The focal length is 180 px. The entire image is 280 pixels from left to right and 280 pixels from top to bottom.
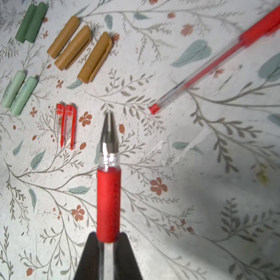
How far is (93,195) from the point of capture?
174 mm

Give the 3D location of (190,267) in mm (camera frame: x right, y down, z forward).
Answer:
(36, 88, 138)

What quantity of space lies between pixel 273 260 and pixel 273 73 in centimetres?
11.8

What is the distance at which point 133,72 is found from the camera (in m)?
0.187

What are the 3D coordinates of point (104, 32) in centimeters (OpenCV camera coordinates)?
(-4.1, -11.1, 19.4)

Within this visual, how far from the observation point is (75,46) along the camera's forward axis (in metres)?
0.205

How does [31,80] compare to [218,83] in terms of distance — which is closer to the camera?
[218,83]

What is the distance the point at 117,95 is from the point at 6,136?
18.4cm

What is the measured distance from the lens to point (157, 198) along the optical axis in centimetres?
15.5

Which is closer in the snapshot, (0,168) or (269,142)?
(269,142)

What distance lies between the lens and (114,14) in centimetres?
21.1

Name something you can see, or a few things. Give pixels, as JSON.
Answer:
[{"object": "red-grip pen", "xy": [108, 204]}]

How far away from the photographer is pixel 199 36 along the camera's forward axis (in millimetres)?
172

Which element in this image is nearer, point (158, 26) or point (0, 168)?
point (158, 26)

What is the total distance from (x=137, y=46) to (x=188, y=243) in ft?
0.581

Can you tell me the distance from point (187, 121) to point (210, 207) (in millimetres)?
65

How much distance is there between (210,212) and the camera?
0.141m

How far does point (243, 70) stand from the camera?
0.155 m
